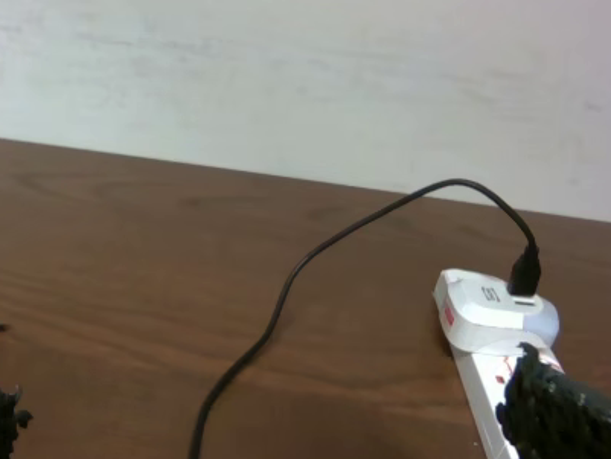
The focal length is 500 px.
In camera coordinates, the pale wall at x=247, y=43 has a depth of 53.7 centimetres.
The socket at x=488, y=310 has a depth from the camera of 33.4 centimetres.
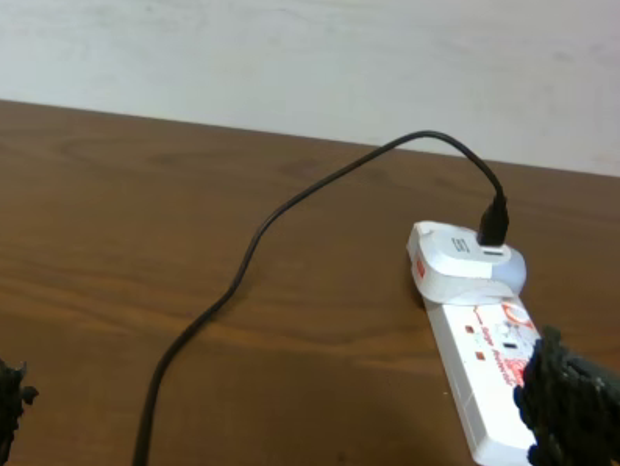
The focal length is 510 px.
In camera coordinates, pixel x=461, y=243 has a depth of 35.7 centimetres.
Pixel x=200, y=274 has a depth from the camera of 37.6 centimetres.
